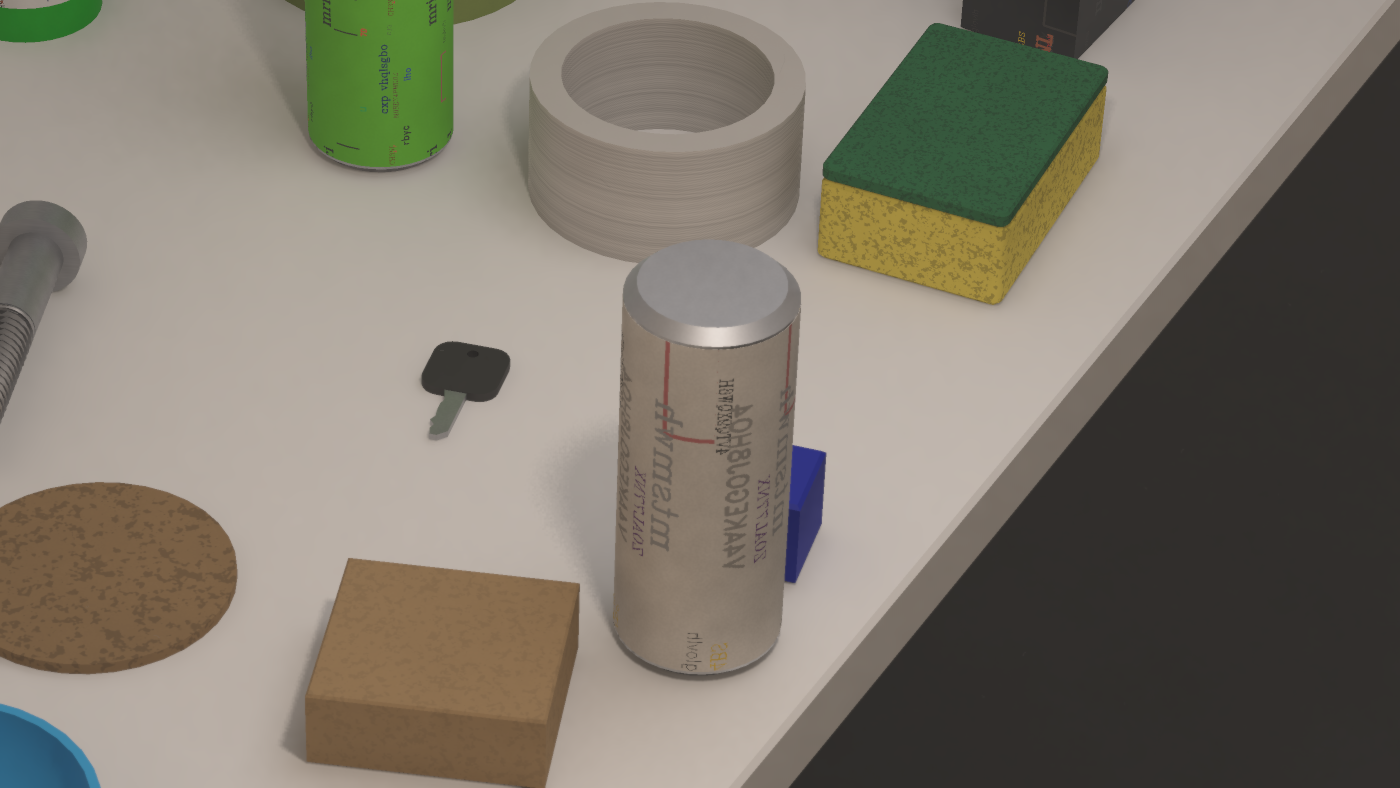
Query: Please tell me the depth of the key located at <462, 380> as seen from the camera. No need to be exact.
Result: 1.4 m.
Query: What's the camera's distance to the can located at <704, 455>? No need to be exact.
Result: 1.2 m.
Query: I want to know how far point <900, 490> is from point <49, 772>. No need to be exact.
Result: 0.3 m.
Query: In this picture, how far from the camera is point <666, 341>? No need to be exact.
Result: 1.2 m.
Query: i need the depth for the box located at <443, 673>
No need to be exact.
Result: 1.3 m.
